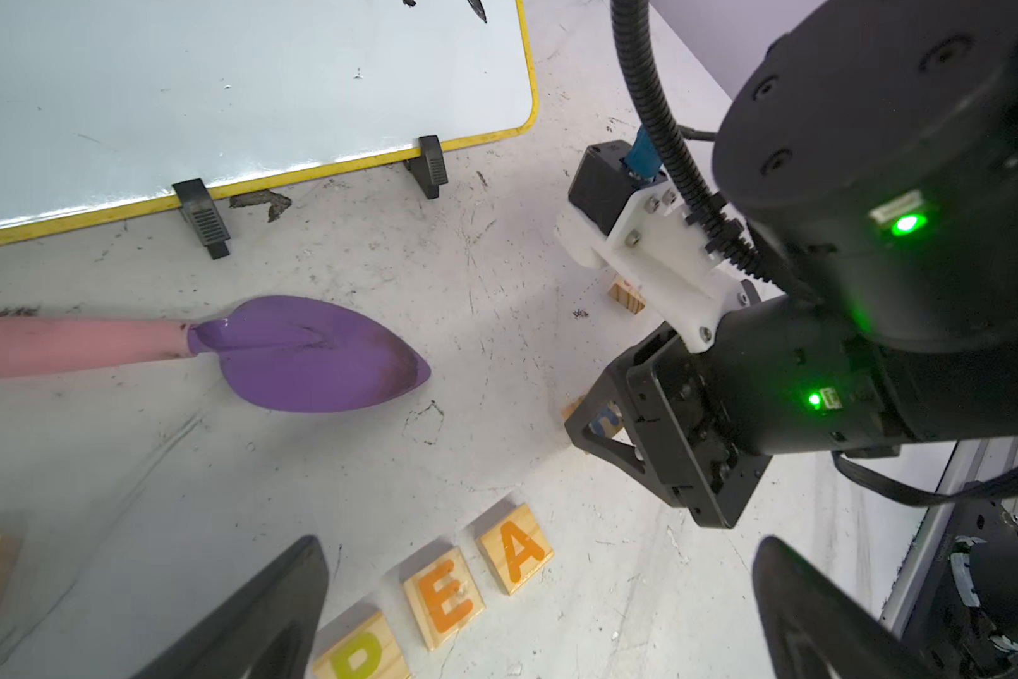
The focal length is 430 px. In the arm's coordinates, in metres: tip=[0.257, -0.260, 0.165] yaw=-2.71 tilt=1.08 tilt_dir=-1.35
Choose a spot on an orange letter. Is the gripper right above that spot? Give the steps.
Orange letter: at (435, 595)
Where the gripper would land: (444, 590)
Gap right in the picture ≈ -0.003 m
Gap up in the picture ≈ -0.002 m
Picture right, in the arm's axes = (cos(yaw), sin(yaw)) = (cos(-2.71), sin(-2.71)) = (-0.908, -0.418)
Picture up, in the arm's axes = (-sin(yaw), cos(yaw)) = (0.418, -0.908)
Move = gap right * picture right + gap up * picture up = -0.003 * (-0.908, -0.418) + (-0.002) * (0.418, -0.908) = (0.002, 0.003) m
Goal = tip + move = (0.257, -0.260) + (0.002, 0.003) = (0.259, -0.257) m
Length of the move = sqrt(0.002^2 + 0.003^2) = 0.004 m
Lined up (within 0.02 m)? 0.004 < 0.02, so yes
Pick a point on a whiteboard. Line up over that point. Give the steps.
Whiteboard: at (229, 79)
Where the gripper would land: (444, 590)
Gap right in the picture ≈ -0.152 m
Gap up in the picture ≈ 0.218 m
Picture right, in the arm's axes = (cos(yaw), sin(yaw)) = (cos(-2.71), sin(-2.71)) = (-0.908, -0.418)
Picture up, in the arm's axes = (-sin(yaw), cos(yaw)) = (0.418, -0.908)
Move = gap right * picture right + gap up * picture up = -0.152 * (-0.908, -0.418) + 0.218 * (0.418, -0.908) = (0.229, -0.134) m
Goal = tip + move = (0.257, -0.260) + (0.229, -0.134) = (0.486, -0.394) m
Length of the move = sqrt(0.229^2 + (-0.134)^2) = 0.265 m
Lined up before moving (within 0.02 m)? 0.265 >= 0.02, so no
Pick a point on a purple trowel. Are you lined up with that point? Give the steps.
Purple trowel: at (309, 355)
Where the gripper would land: (444, 590)
Gap right in the picture ≈ -0.081 m
Gap up in the picture ≈ 0.094 m
Picture right, in the arm's axes = (cos(yaw), sin(yaw)) = (cos(-2.71), sin(-2.71)) = (-0.908, -0.418)
Picture up, in the arm's axes = (-sin(yaw), cos(yaw)) = (0.418, -0.908)
Move = gap right * picture right + gap up * picture up = -0.081 * (-0.908, -0.418) + 0.094 * (0.418, -0.908) = (0.113, -0.051) m
Goal = tip + move = (0.257, -0.260) + (0.113, -0.051) = (0.370, -0.311) m
Length of the move = sqrt(0.113^2 + (-0.051)^2) = 0.124 m
Lined up (within 0.02 m)? 0.124 >= 0.02, so no
